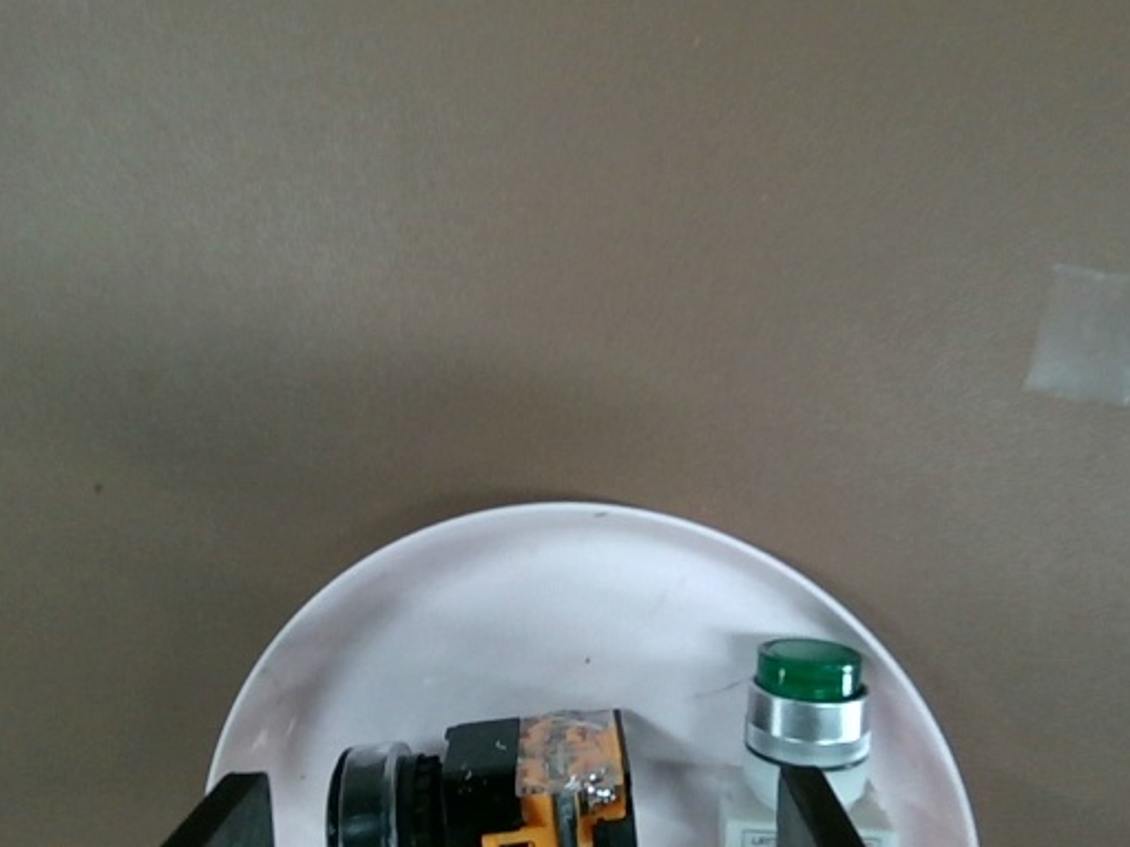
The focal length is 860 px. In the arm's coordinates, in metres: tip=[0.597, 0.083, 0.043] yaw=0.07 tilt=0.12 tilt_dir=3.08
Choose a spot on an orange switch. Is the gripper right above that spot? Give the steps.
Orange switch: at (534, 806)
Where the gripper would land: (565, 703)
Offset right in the image ≈ -0.004 m
Offset up in the image ≈ -0.013 m
Image right, in the arm's axes = (cos(yaw), sin(yaw)) = (cos(0.07), sin(0.07)) = (0.998, 0.070)
Image up, in the arm's axes = (-sin(yaw), cos(yaw)) = (-0.070, 0.998)
Move = offset right × image right + offset up × image up = -0.004 × (0.998, 0.070) + (-0.013) × (-0.070, 0.998) = (-0.003, -0.013) m
Goal = tip + move = (0.597, 0.083) + (-0.003, -0.013) = (0.594, 0.070) m
Distance to move = √((-0.003)² + (-0.013)²) = 0.013 m
Lined up (within 0.02 m)? 0.013 < 0.02, so yes
